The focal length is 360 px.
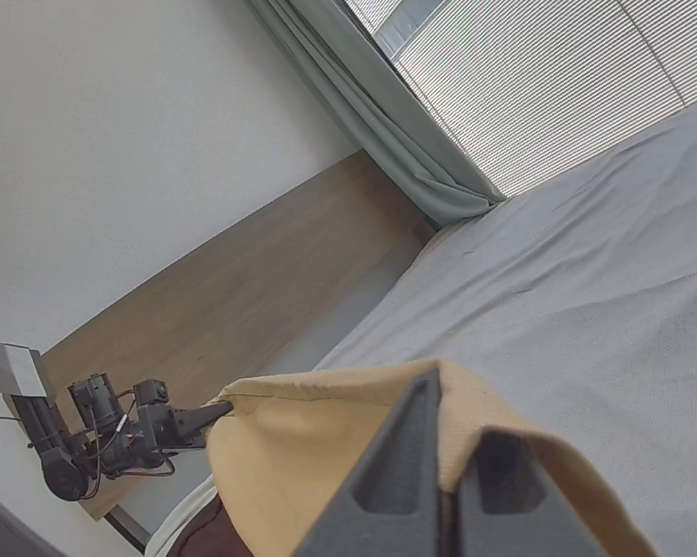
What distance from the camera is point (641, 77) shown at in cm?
69.2

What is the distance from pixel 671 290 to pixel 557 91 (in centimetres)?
89.5

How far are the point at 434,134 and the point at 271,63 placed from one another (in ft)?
2.659

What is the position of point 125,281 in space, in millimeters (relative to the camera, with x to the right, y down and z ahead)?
(-643, 35, 1008)

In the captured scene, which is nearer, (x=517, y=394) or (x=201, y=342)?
(x=517, y=394)

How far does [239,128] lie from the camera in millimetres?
1285

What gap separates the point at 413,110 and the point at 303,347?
2.923 feet

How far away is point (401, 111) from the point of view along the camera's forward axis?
1.204 metres

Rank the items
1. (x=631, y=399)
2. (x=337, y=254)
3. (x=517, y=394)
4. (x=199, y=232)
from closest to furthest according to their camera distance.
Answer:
(x=631, y=399), (x=517, y=394), (x=199, y=232), (x=337, y=254)

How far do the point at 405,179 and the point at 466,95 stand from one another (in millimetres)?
393

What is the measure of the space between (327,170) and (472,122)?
58.4cm

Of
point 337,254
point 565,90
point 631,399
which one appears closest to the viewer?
point 631,399

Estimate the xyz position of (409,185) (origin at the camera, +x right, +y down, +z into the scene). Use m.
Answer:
(0.226, -0.348, 1.317)

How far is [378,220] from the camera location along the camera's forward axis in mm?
1395

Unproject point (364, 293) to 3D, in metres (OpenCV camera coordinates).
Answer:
(0.056, 0.051, 1.298)

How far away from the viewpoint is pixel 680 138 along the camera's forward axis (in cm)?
50.4

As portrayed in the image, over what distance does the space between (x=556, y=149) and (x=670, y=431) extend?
1.071m

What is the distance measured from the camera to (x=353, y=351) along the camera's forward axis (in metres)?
0.964

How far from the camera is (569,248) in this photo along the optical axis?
1.883 ft

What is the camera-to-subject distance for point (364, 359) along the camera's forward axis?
0.866 m

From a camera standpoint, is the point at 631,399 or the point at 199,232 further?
the point at 199,232

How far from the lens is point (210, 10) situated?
4.281ft

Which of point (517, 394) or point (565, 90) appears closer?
point (517, 394)
